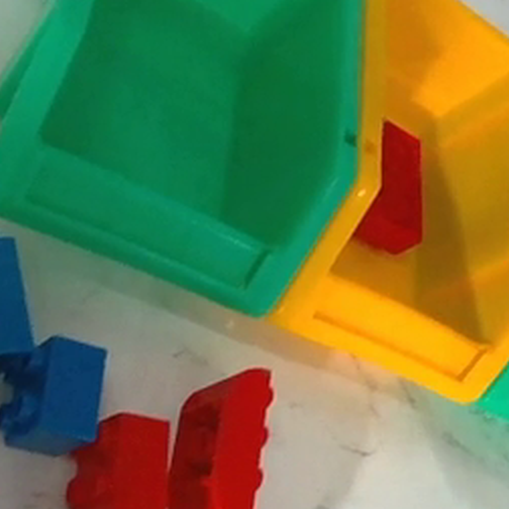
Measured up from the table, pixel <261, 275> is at 4.2 cm.
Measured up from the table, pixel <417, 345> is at 3.9 cm.
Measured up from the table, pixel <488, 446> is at 0.0 cm.
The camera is 25.9 cm above the table.
